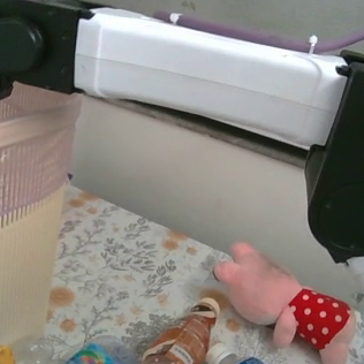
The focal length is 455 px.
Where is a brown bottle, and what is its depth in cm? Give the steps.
Location: (178, 350)
Edge pixels: (160, 334), (205, 358)
Apparent size = √((205 - 160)² + (358 - 334)²) = 51 px
Actual size ≈ 5.7 cm
Distance = focal length · actual size / apparent size = 455 · 5.7 / 51 = 50.9 cm
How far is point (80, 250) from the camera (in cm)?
71.5
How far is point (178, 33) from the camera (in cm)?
29.4
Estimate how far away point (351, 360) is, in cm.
60.5
